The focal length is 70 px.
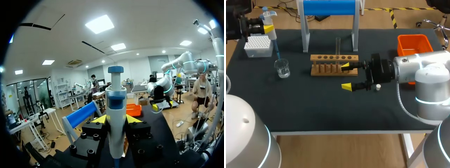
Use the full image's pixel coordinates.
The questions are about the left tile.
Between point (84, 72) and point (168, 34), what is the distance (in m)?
6.751

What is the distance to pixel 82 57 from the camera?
3.400 m

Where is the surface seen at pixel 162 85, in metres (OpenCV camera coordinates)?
(0.374, -0.017, 0.522)

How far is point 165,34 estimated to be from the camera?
6.046ft

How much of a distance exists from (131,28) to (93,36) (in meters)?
1.222

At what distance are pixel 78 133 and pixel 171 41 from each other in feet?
16.445

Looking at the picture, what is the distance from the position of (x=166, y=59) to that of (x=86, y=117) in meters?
6.295

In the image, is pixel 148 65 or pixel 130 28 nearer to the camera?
pixel 130 28

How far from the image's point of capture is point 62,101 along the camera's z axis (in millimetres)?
3680

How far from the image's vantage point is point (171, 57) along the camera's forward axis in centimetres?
432.5

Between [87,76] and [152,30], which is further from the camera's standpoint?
[87,76]

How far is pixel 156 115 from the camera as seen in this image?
620 millimetres

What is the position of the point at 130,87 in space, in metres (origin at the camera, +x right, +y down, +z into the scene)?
(0.861, -0.021, 4.238)

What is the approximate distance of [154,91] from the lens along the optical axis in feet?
1.342

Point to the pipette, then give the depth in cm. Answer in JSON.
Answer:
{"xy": [115, 116], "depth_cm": 7.5}

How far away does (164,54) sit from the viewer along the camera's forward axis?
14.709ft

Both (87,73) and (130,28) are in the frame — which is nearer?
(130,28)

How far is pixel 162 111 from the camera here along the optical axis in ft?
6.298
